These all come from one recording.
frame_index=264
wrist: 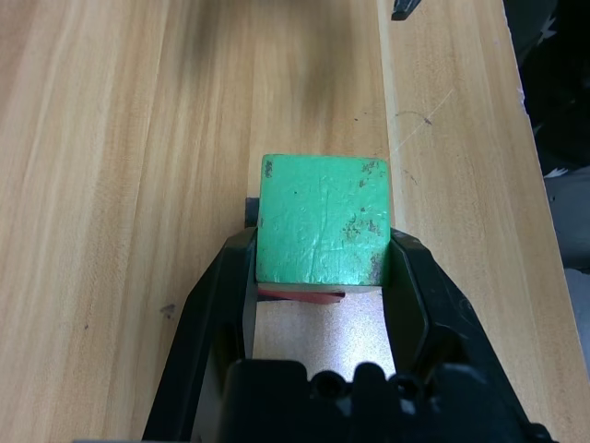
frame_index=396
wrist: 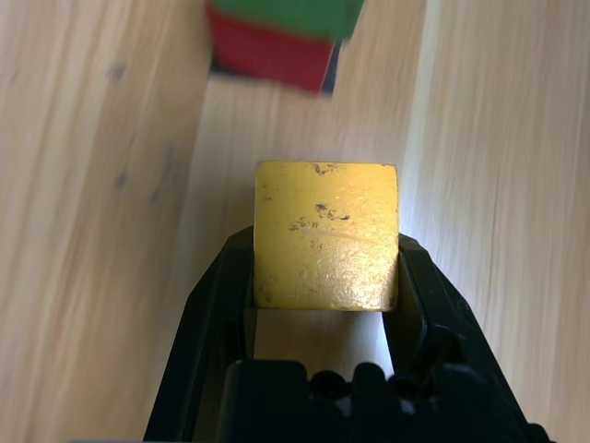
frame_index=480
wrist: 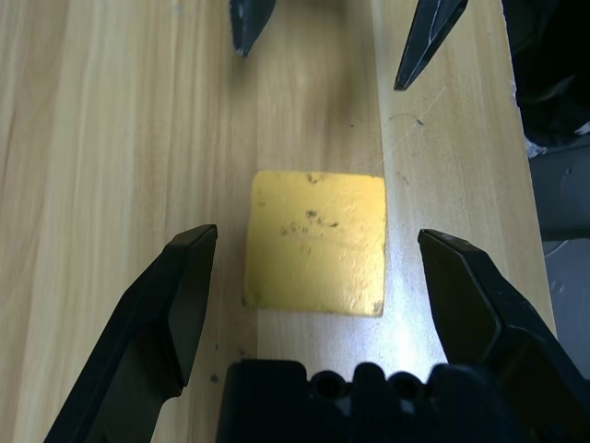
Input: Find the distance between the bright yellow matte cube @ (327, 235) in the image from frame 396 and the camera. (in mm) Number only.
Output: 96
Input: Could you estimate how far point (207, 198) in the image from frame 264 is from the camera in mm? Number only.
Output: 199
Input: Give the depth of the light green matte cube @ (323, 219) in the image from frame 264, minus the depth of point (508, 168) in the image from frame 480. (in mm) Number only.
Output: -120
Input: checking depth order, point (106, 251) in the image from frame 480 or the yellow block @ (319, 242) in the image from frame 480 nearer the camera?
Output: yellow block @ (319, 242) in the image from frame 480
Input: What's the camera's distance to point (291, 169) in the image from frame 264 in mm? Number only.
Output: 115
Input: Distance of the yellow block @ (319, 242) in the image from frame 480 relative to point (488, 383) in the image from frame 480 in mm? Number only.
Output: 54
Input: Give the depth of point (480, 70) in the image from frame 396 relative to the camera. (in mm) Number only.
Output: 146
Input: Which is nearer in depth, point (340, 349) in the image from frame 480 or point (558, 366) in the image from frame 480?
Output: point (558, 366) in the image from frame 480
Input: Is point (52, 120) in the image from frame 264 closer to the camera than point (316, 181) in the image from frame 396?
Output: No.
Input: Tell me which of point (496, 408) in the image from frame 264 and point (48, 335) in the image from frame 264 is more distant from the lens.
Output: point (48, 335) in the image from frame 264
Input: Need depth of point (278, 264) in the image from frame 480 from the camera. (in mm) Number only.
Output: 105
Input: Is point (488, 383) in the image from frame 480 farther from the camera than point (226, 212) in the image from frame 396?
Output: No.
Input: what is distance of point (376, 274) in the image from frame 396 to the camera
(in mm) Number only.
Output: 96
